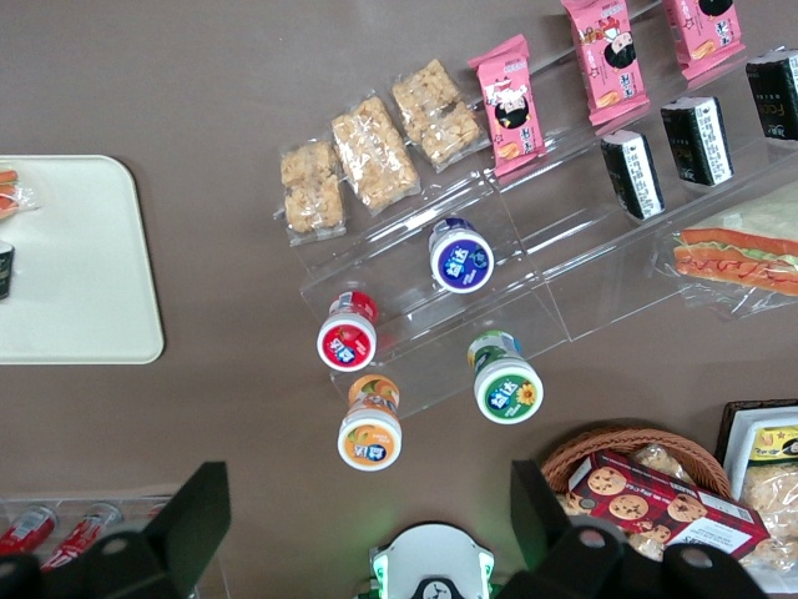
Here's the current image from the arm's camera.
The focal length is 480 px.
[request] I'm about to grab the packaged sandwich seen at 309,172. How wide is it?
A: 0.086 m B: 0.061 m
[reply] B
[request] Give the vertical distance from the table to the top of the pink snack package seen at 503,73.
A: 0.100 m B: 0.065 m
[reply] B
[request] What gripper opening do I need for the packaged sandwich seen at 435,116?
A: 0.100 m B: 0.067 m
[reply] B
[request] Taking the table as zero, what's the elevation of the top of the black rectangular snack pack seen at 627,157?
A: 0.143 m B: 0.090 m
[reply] A
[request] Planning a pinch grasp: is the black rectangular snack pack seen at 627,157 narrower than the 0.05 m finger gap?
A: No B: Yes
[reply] B
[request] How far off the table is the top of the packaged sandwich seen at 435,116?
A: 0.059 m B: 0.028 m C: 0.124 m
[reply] A
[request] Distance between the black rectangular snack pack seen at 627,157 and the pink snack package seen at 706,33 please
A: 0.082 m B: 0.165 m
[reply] B
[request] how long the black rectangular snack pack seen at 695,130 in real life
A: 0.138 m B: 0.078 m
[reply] B
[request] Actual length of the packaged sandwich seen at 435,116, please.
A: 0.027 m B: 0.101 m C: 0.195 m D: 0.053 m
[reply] B
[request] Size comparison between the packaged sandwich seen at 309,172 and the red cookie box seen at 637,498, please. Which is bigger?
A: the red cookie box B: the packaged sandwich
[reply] A
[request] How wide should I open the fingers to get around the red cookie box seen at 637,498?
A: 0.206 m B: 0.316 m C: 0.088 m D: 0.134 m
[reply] C
